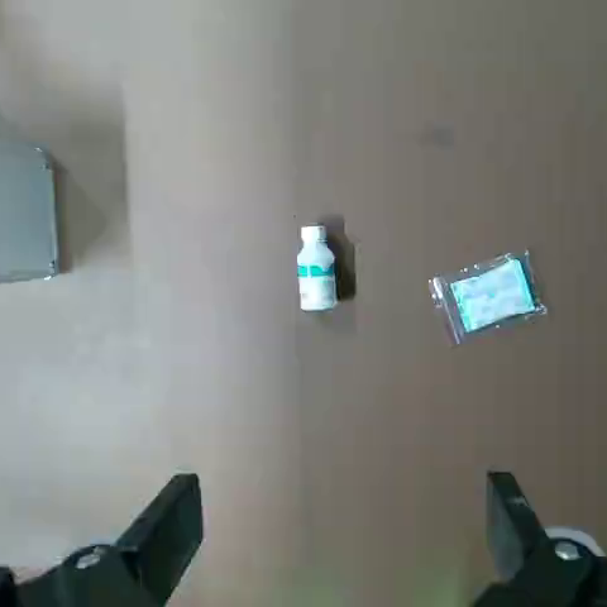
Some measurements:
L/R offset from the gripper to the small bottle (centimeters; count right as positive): -6.3
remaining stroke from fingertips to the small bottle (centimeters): 43.0
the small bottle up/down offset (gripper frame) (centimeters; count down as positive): -6.1
